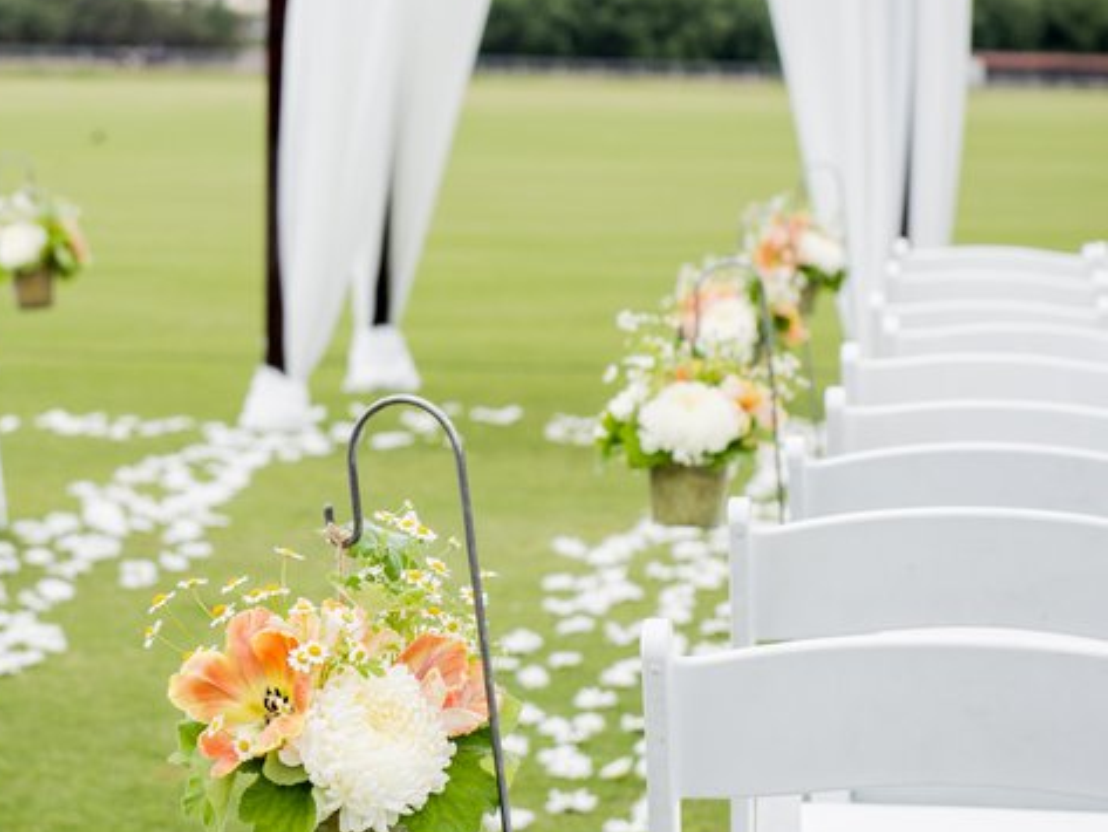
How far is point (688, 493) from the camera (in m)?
4.859
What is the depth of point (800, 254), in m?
6.602
